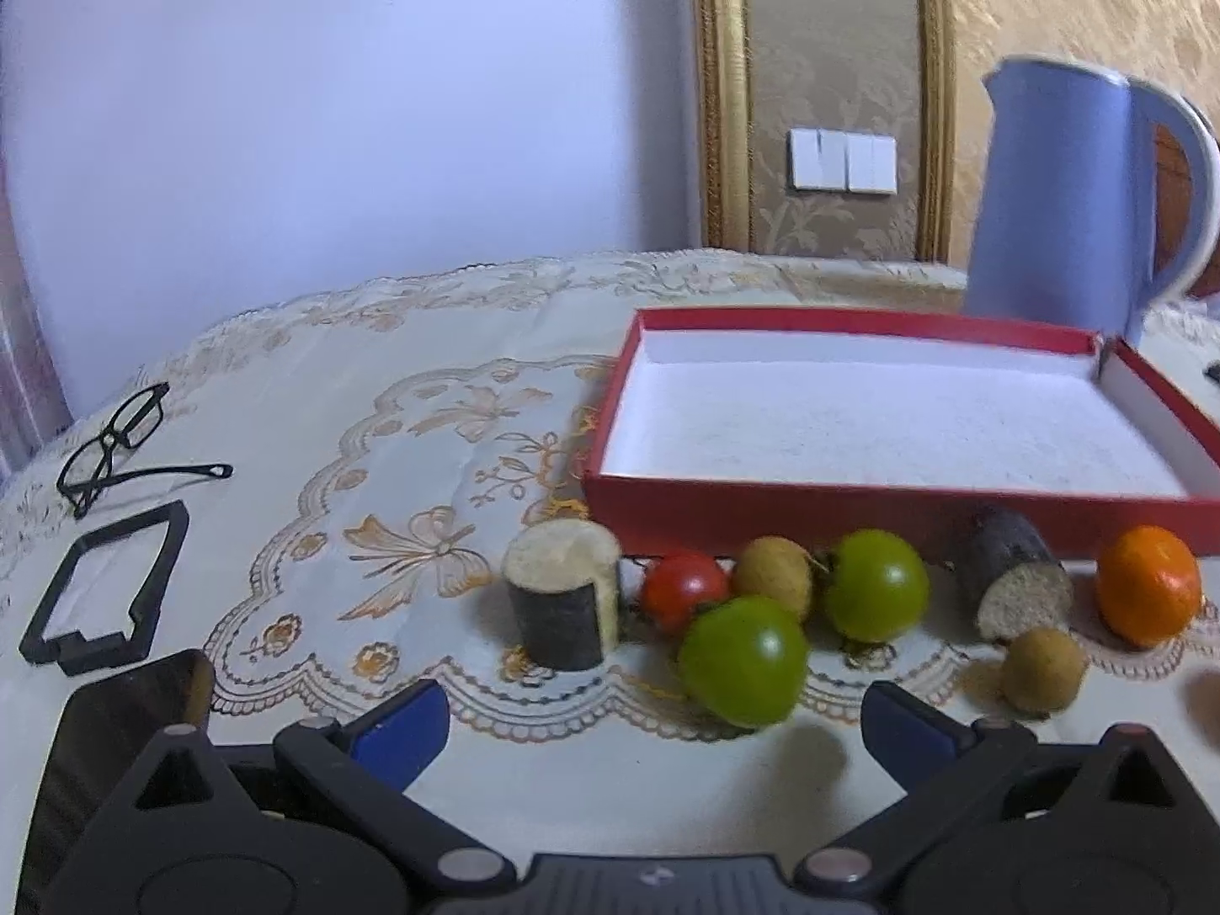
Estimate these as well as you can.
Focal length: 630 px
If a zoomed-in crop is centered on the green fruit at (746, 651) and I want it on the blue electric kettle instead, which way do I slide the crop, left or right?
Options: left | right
right
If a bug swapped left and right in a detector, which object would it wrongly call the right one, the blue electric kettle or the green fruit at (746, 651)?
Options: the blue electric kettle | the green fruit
the green fruit
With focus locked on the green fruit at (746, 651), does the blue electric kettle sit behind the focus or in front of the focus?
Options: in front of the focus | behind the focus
behind the focus
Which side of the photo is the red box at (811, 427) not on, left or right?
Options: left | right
left
